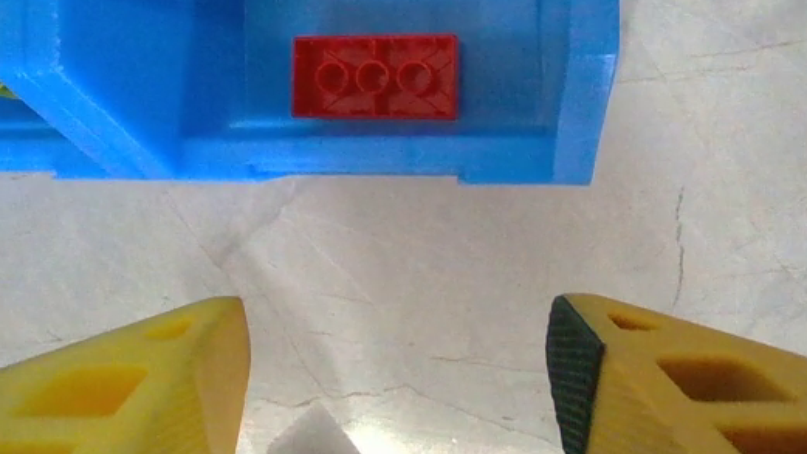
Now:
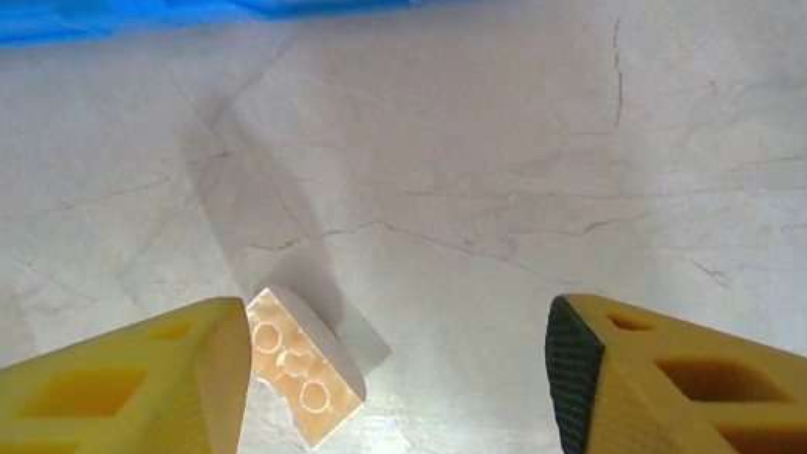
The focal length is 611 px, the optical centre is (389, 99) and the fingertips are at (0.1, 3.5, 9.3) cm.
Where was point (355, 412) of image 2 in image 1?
out of view
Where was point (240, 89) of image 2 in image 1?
[253, 227]
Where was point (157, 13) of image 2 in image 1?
[163, 180]
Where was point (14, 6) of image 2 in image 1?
out of view
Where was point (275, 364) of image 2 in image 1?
out of view
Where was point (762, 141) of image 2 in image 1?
out of view
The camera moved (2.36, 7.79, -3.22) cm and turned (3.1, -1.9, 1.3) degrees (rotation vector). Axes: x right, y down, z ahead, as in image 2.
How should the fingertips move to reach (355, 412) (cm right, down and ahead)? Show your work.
Same point in image 1: out of view, so can't triangulate
Estimated depth ~ 27.6 cm
Right of the camera ~ -1.5 cm
Down from the camera ~ 14.3 cm
From the fingertips = (right, down, depth) - fingertips = (-1.5, 14.3, 27.6) - (0.1, 3.5, 9.3) = (-1.6, 10.8, 18.3) cm
Would closing now pinch that exact spot? no
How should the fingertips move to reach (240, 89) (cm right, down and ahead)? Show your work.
Same point in image 1: (253, 227)
Lens distortion: small
With the camera's turn undone = (253, 227) rotated by (-3.1, 1.9, -1.3) degrees = (276, 264)
Disparity in y = 264 - 89 = 175 px
Pixels from centre = 264 - 99 = 165 px
Depth = (focal length * move down - pixels from centre * move ahead) / disparity = (611 * 7.79 - 165 * (-3.22)) / 175 = (4759.69 - (-531.3)) / 175 = 5290.99 / 175 = 30.2 cm
Right of the camera = (x - centre x) * depth / focal length = (240 - 389) * 30.2 / 611 = -7.4 cm
Down from the camera = (y - centre y) * depth / focal length = (89 - 99) * 30.2 / 611 = -0.5 cm
From the fingertips = (right, down, depth) - fingertips = (-7.4, -0.5, 30.2) - (0.1, 3.5, 9.3) = (-7.5, -4.0, 20.9) cm
Would closing now pinch that exact spot? no
